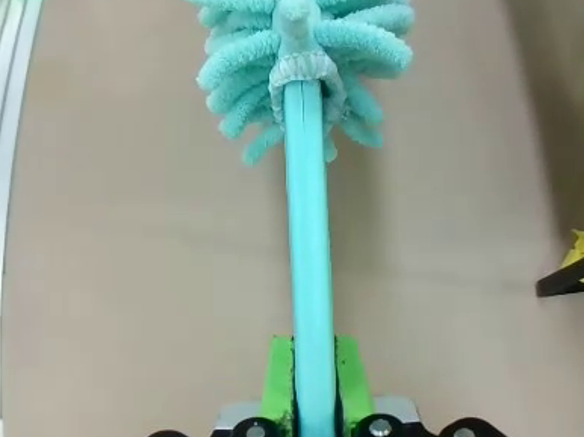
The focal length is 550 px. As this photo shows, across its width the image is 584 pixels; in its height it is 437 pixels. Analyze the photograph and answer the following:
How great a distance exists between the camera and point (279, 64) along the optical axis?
129 millimetres

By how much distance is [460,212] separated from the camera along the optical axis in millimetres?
368

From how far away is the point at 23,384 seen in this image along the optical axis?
0.368 meters

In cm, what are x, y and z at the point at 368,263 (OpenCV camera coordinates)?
(5.2, 3.1, 36.7)

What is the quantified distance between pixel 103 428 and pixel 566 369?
32.6cm

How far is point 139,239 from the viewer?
389 mm

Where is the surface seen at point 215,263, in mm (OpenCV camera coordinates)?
(-53, 32, 378)

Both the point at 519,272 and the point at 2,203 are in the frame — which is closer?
the point at 519,272

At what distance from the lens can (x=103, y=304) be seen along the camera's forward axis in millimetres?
379

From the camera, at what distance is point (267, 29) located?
0.446ft

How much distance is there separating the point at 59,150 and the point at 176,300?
0.162 metres

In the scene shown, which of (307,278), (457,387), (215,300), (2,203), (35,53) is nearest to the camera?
(307,278)

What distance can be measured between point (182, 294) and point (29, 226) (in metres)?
0.143

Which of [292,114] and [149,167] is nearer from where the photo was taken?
[292,114]

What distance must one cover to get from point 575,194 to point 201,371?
0.294m

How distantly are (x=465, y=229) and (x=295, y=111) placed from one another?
0.266m

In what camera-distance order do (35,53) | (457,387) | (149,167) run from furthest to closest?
1. (35,53)
2. (149,167)
3. (457,387)

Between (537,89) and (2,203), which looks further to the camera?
(2,203)

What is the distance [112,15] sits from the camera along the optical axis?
1.461 ft

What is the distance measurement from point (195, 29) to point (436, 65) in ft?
0.650

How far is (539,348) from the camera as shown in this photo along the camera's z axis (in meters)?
0.338

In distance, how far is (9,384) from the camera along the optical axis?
0.370 metres

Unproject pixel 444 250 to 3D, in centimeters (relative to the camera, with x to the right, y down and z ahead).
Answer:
(10.4, 2.2, 36.3)
